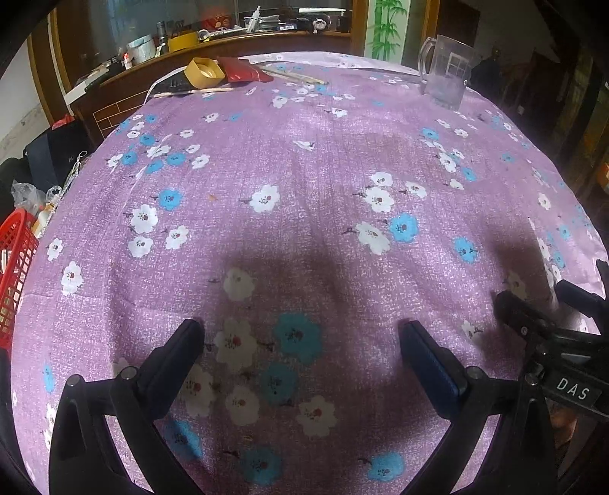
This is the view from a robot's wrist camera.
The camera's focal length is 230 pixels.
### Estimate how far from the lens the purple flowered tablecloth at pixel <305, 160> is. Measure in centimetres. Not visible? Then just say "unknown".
18.7

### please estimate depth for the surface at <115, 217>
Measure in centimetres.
15.0

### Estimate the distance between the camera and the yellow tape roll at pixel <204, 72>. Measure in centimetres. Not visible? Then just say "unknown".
29.7

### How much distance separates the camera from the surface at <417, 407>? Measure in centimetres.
8.8

